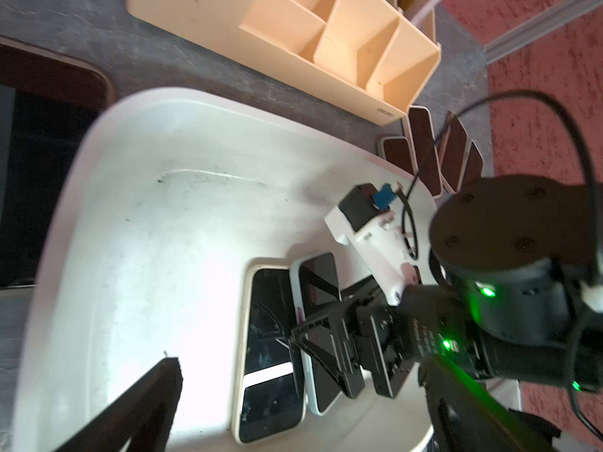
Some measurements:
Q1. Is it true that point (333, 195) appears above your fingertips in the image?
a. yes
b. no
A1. a

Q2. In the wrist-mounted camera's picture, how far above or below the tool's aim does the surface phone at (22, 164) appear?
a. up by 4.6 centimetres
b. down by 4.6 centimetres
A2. a

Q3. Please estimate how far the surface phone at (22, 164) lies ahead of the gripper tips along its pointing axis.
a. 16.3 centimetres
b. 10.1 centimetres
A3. b

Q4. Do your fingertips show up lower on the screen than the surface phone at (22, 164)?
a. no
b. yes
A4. b

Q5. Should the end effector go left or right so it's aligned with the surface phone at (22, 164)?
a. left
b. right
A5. a

